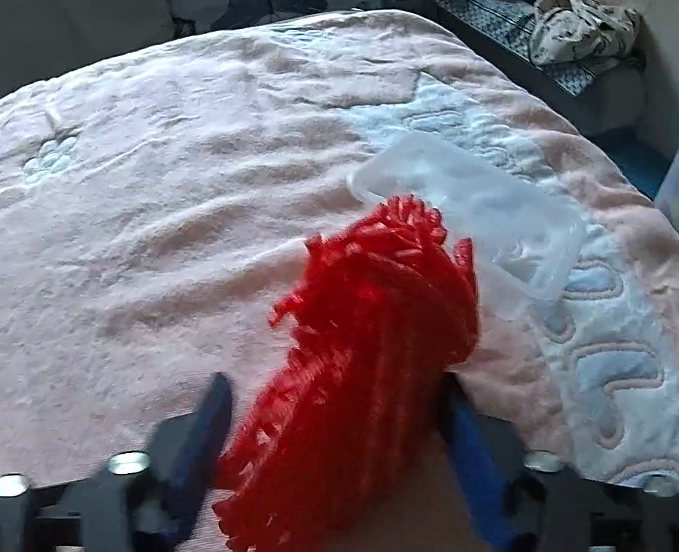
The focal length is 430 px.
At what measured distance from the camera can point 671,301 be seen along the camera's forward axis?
16.0 cm

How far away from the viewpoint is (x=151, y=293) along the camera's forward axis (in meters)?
0.15

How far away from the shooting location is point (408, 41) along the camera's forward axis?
0.31 metres

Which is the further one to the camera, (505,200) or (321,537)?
(505,200)

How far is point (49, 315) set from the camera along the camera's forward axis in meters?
0.14

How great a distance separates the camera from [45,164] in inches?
8.05

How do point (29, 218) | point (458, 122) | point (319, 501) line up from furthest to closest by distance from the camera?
point (458, 122) → point (29, 218) → point (319, 501)

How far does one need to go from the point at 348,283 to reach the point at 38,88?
0.34m

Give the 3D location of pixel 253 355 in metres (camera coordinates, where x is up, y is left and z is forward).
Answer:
(-0.027, 0.029, 0.141)

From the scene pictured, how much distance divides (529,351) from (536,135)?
0.492 ft

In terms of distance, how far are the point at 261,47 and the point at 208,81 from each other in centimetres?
5.8

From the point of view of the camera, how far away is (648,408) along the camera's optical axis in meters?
0.13

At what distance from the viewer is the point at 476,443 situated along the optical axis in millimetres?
83

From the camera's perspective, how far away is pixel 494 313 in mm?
156

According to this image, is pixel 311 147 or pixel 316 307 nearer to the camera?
pixel 316 307

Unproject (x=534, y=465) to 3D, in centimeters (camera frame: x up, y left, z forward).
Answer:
(-3.8, -3.9, 7.2)

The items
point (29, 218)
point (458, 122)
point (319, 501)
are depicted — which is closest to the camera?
point (319, 501)

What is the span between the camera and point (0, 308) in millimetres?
144

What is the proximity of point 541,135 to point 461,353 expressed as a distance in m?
0.18

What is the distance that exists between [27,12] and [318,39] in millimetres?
760

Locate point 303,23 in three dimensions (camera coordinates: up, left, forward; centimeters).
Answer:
(22.4, 3.1, 33.0)

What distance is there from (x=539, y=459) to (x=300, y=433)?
0.06 m

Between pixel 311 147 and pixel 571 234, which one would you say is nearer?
pixel 571 234
